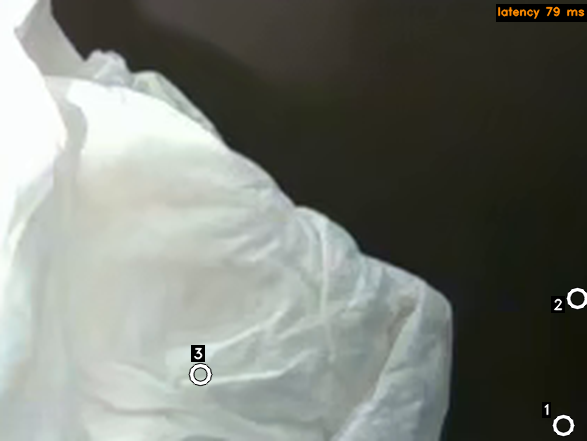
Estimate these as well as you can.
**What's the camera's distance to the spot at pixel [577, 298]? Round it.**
12 centimetres.

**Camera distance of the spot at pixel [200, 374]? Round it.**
10 centimetres.

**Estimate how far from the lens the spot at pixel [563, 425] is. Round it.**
12 centimetres.

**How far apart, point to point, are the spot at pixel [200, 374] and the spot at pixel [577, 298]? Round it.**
5 centimetres.

